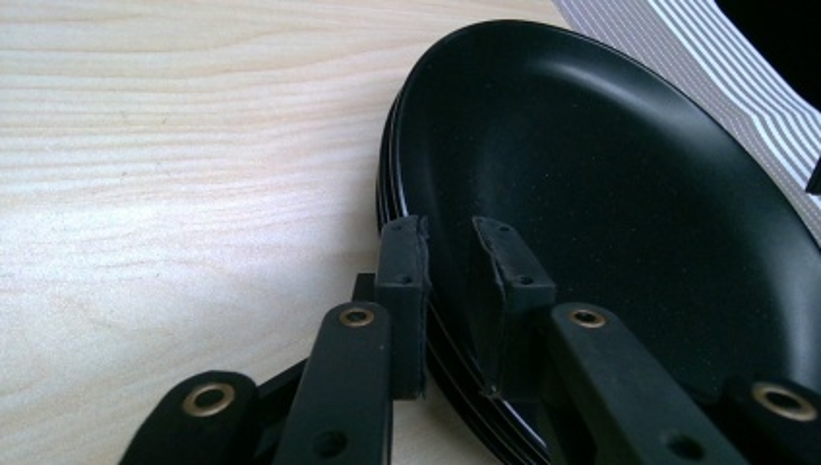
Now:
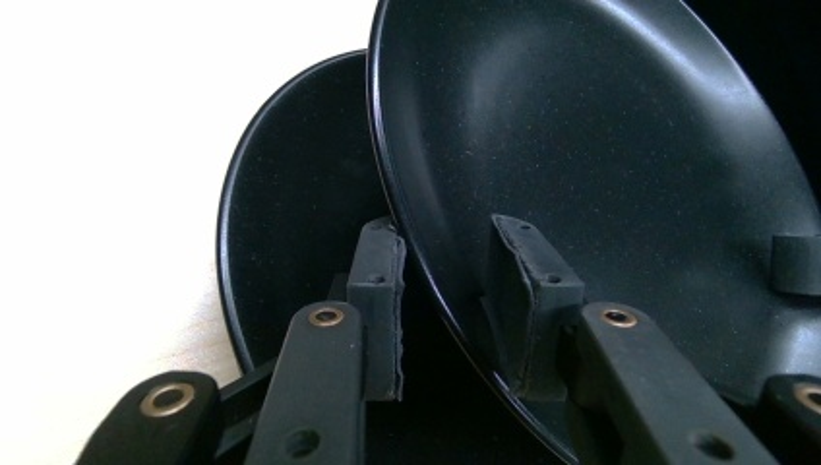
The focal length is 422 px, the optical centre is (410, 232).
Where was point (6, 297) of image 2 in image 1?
[203, 293]
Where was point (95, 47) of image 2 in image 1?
[217, 58]
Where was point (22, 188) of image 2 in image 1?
[190, 195]
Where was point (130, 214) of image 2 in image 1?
[280, 213]
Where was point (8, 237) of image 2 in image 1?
[191, 240]
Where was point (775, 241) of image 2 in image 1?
out of view
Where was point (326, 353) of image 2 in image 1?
on the gripper
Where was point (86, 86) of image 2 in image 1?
[218, 96]
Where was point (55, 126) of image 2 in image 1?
[202, 136]
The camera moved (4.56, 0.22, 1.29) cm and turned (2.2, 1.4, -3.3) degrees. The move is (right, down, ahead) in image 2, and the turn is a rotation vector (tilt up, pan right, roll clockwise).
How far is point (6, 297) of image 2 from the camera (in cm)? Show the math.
Same point in image 1: (203, 293)
Lens distortion: small
Corrected for the turn = (203, 293) rotated by (-2.2, -1.4, 3.3) degrees = (185, 298)
Parallax in x = 185 - 6 = 179 px
Pixels from centre = 185 - 410 = -225 px
Depth = (focal length * move right - pixels from centre * move ahead) / parallax = (422 * 4.56 - (-225) * 1.29) / 179 = (1924.32 - (-290.25)) / 179 = 2214.57 / 179 = 12.4 cm
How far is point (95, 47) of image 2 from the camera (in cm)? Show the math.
Same point in image 1: (217, 58)
Lens distortion: small
Corrected for the turn = (217, 58) rotated by (-2.2, -1.4, 3.3) degrees = (217, 64)
Parallax in x = 217 - 95 = 122 px
Pixels from centre = 217 - 410 = -193 px
Depth = (focal length * move right - pixels from centre * move ahead) / parallax = (422 * 4.56 - (-193) * 1.29) / 122 = (1924.32 - (-248.97)) / 122 = 2173.29 / 122 = 17.8 cm
